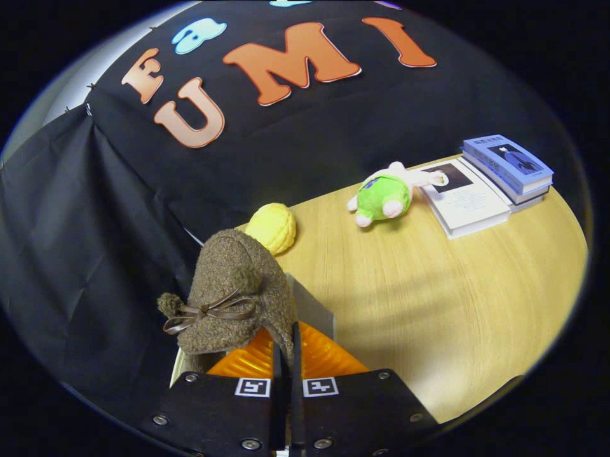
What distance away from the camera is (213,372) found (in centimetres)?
7.0

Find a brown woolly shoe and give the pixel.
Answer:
(234, 295)

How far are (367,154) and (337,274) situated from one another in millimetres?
499

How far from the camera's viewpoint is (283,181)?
80.1 cm

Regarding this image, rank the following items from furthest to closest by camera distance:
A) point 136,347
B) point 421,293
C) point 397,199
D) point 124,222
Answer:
point 124,222 > point 136,347 > point 397,199 > point 421,293

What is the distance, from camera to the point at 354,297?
1.242 feet

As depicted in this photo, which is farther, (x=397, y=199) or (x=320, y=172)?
(x=320, y=172)

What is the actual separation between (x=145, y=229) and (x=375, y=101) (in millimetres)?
1088

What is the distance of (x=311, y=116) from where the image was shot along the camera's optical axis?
0.603 meters

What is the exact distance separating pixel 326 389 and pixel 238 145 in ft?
2.689

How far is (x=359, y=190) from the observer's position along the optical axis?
0.491m

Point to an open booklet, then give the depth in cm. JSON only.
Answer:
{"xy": [463, 197], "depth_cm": 36.3}

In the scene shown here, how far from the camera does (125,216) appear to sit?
686 millimetres

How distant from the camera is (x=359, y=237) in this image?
0.484 m

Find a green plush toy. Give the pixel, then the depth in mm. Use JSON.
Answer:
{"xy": [384, 197], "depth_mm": 409}

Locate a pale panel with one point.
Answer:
(312, 305)

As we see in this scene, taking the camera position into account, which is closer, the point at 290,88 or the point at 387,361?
the point at 387,361

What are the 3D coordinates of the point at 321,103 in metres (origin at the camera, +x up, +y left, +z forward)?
(0.467, -0.062, 0.564)

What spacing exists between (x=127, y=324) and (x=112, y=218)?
53.4 centimetres

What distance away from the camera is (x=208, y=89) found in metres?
0.532

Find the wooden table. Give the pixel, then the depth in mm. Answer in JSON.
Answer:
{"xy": [434, 304], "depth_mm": 281}

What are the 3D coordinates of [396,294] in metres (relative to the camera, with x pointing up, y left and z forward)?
(-0.135, -0.169, 0.339)

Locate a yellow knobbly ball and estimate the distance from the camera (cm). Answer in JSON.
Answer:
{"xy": [272, 227], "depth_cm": 53.3}
